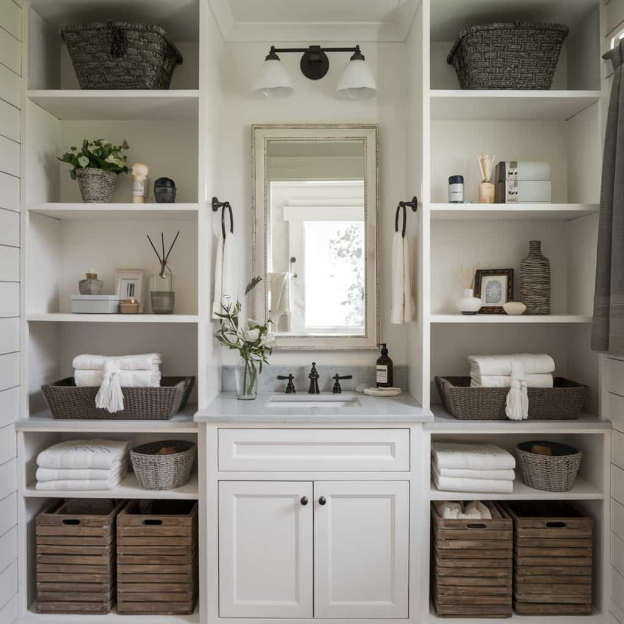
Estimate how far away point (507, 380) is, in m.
2.166
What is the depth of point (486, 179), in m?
2.293
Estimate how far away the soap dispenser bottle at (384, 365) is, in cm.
242.4
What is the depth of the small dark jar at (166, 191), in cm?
229.5
